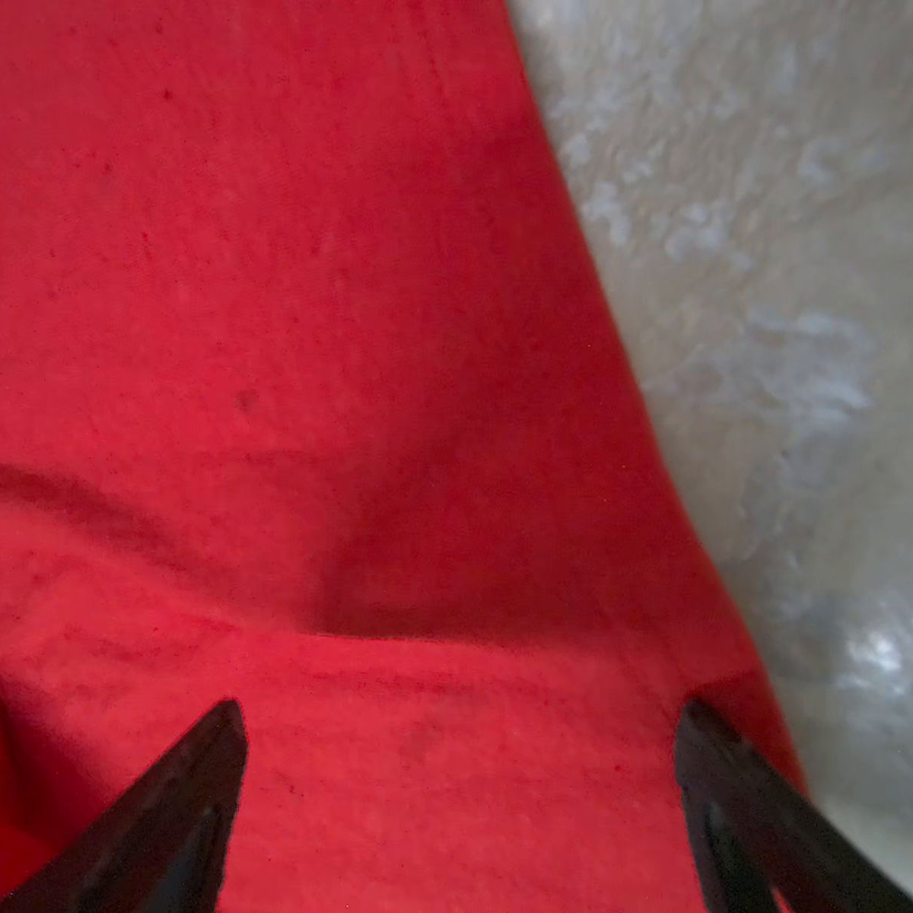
1. Measure the gap from the fingertips to the red cloth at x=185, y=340.
approx 9.5 cm
